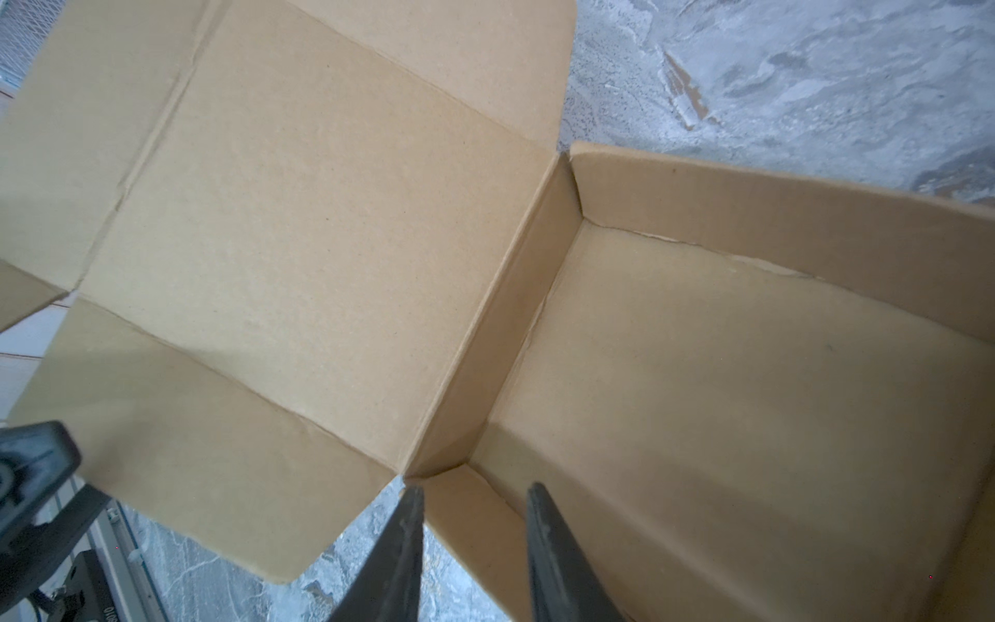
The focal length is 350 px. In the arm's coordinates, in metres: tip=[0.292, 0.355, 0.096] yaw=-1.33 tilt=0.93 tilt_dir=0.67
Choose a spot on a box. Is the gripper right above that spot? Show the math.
Box: pixel (378, 292)
Where the gripper would land: (554, 475)
Gap right in the image ≈ -0.045 m
Gap up in the image ≈ 0.068 m
Image right, in the arm's axes = (cos(yaw), sin(yaw)) = (cos(-1.33), sin(-1.33)) = (0.238, -0.971)
Image up, in the arm's axes = (-sin(yaw), cos(yaw)) = (0.971, 0.238)
Move = gap right · image right + gap up · image up = -0.045 · (0.238, -0.971) + 0.068 · (0.971, 0.238) = (0.055, 0.060) m
Target = tip + move = (0.292, 0.355) + (0.055, 0.060) = (0.347, 0.415) m
Length of the move = √(0.055² + 0.060²) = 0.081 m
Lined up (within 0.02 m)? 0.081 ≥ 0.02, so no
